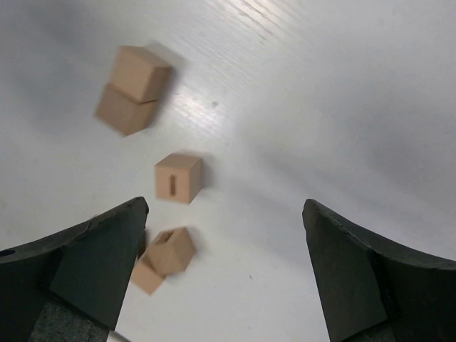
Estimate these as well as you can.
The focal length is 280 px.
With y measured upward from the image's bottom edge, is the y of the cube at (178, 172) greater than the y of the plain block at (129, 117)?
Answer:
No
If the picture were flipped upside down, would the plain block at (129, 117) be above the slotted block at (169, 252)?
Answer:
No
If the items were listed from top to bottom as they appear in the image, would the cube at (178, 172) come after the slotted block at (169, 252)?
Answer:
No
